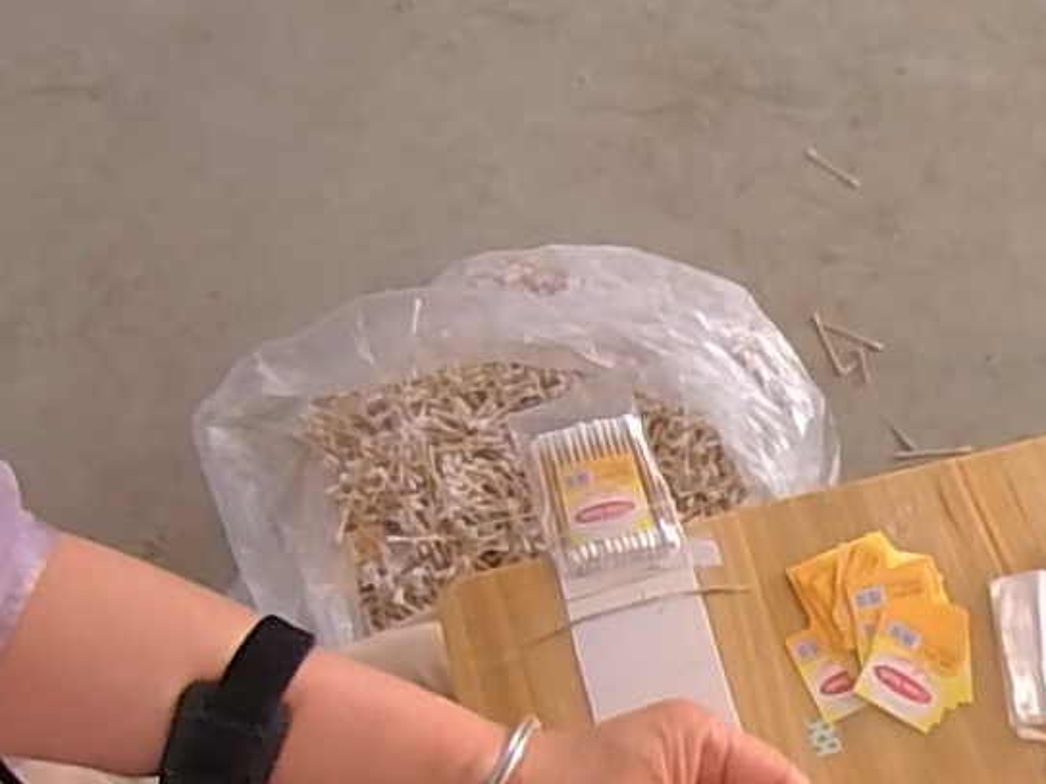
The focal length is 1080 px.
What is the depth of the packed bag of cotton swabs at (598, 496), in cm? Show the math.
Edge pixels: (590, 420), (620, 570)
Actual size: about 7.1 cm
Size in pixels = sqrt((620 - 590)^2 + (570 - 420)^2) = 153 px
Depth = focal length * actual size / size in pixels = 1080 * 7.1 / 153 = 50.1 cm
